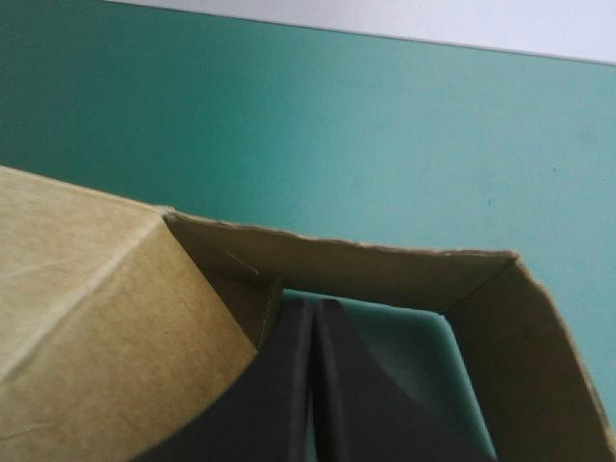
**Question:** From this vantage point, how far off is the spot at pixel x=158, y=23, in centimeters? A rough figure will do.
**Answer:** 45 cm or so.

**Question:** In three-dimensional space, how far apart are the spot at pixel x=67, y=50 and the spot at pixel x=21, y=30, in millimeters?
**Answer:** 62 mm or so.

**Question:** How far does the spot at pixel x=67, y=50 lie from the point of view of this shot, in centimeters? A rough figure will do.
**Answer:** I'd estimate 45 cm.

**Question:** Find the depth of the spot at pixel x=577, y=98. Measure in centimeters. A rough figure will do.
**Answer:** Roughly 38 cm.

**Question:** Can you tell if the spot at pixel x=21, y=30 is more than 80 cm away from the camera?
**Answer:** No

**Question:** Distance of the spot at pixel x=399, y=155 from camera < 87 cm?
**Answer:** Yes

